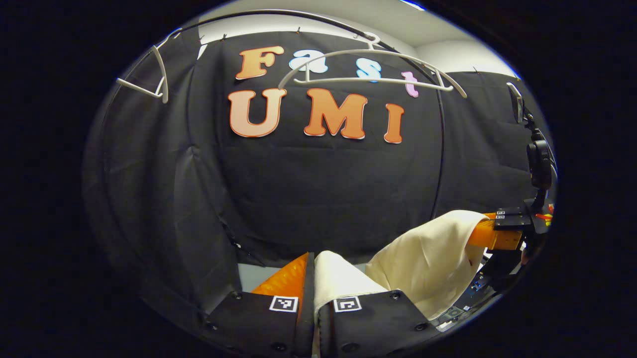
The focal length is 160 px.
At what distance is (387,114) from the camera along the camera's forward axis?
84.2cm

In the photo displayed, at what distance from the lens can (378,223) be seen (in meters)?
1.036

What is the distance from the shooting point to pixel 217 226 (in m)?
0.789

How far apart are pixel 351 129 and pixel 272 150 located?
1.472ft

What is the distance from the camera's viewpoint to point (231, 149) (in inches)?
29.64

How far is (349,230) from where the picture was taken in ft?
3.306

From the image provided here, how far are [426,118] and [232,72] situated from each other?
1.353 m

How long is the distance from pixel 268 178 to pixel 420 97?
4.106 feet

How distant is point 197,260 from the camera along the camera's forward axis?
21.15 inches

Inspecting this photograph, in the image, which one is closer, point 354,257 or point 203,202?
point 203,202

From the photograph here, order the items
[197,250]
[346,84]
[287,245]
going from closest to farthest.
[197,250] → [346,84] → [287,245]

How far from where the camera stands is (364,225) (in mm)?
1018

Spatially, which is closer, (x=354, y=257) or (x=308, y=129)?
(x=308, y=129)

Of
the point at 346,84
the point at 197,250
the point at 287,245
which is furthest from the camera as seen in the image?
the point at 287,245

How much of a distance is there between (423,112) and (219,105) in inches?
53.49

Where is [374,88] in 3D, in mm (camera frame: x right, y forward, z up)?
(355, 777, 651)

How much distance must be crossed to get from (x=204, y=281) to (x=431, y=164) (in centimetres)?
173.3

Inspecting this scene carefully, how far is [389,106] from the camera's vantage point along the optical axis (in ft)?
2.703

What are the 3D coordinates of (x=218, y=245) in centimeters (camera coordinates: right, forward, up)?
(-58.9, 74.1, -43.3)

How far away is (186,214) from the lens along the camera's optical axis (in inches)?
22.71

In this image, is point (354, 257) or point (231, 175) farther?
point (354, 257)

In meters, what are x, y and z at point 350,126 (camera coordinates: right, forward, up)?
(0.180, 0.816, 0.345)

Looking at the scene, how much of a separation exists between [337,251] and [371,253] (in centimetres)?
31.5
